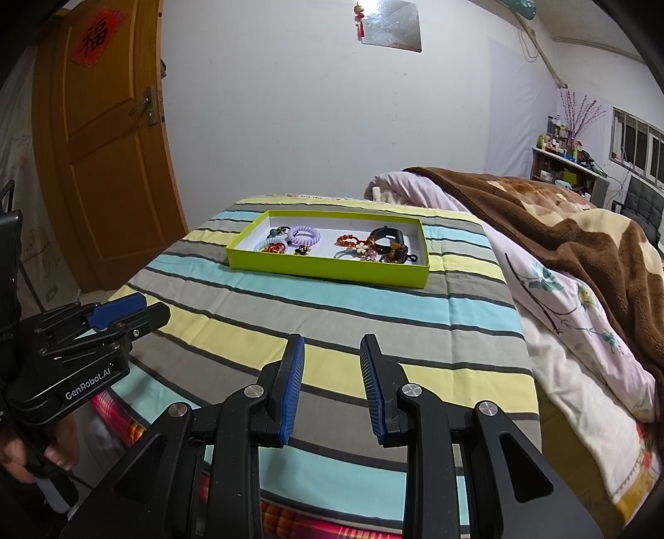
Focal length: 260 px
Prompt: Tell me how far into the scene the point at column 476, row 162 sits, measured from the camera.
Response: I'd say 152.1 cm.

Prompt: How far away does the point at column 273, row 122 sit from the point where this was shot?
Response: Looks like 115.8 cm.

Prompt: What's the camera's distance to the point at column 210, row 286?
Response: I'd say 32.7 cm.

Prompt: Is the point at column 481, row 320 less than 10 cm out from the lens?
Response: no

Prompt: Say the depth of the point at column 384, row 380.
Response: 8.5 cm.

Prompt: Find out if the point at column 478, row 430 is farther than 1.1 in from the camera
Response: yes

